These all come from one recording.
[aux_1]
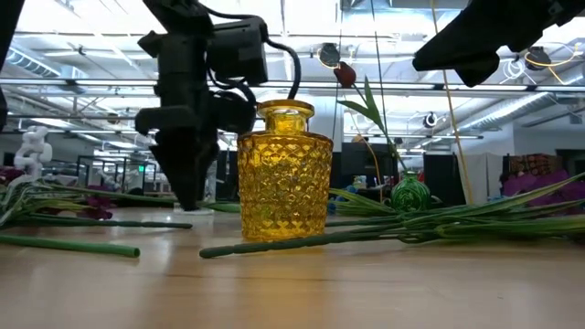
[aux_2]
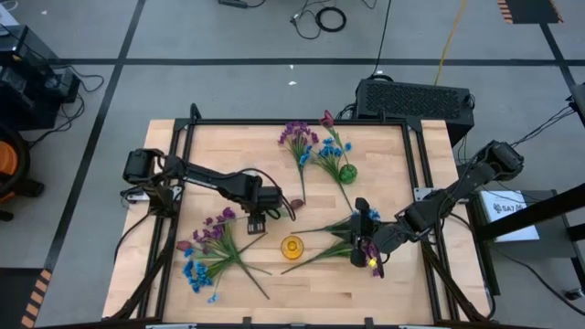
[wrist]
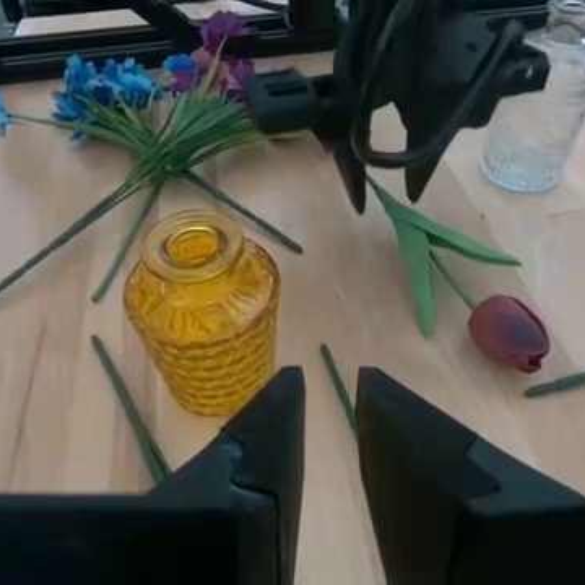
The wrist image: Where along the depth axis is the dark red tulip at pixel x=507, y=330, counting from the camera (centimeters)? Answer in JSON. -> {"estimate_cm": 28.4}
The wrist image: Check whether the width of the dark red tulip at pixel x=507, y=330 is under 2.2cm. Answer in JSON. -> {"estimate": false}
